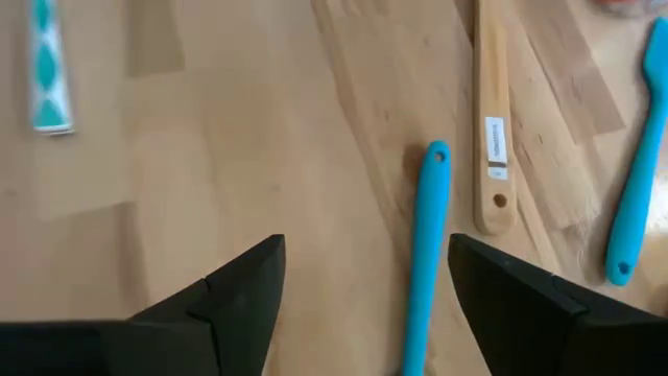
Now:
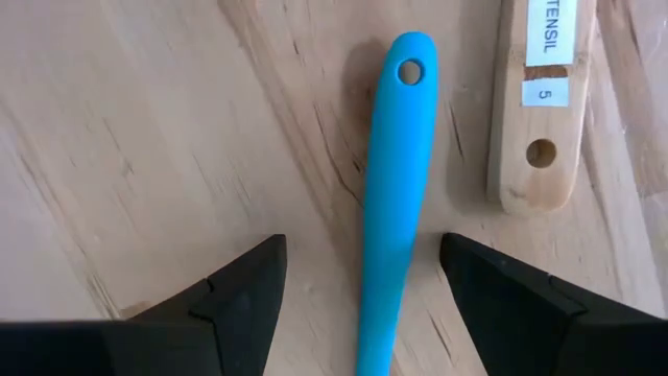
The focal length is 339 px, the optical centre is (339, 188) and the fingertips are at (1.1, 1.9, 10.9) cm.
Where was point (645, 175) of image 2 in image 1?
[547, 222]
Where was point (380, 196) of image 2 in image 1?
[426, 214]
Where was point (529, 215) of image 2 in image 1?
[499, 232]
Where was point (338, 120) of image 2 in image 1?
[400, 178]
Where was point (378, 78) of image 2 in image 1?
[423, 159]
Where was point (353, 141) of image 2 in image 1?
[407, 189]
